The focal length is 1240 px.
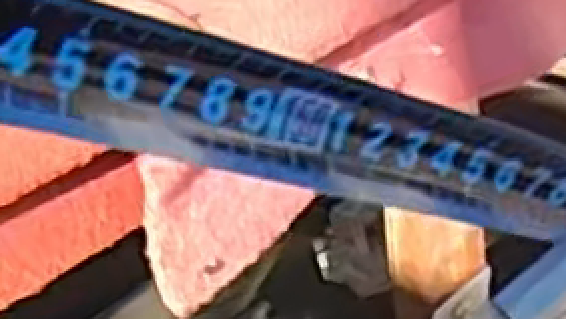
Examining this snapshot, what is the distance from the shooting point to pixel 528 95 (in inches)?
58.01

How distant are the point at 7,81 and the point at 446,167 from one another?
0.100 metres

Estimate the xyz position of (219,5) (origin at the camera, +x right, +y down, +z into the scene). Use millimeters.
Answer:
(-24, -58, 464)

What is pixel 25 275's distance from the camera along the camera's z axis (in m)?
0.472

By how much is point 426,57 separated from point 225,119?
0.396m

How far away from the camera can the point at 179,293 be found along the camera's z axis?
528mm

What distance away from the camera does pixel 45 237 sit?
18.67 inches

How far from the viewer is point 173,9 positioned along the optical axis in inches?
18.06

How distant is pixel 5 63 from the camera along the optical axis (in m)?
0.186

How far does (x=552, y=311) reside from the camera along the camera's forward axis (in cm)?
73.6

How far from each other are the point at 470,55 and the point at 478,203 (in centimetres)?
37.1

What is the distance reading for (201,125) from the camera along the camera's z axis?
213 mm

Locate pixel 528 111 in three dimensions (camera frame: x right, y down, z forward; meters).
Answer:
(0.279, -0.056, 1.431)

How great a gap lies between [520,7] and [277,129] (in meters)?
0.454

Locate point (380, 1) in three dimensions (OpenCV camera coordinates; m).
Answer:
(0.040, -0.066, 0.513)

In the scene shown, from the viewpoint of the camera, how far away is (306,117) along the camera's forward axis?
22.7 cm
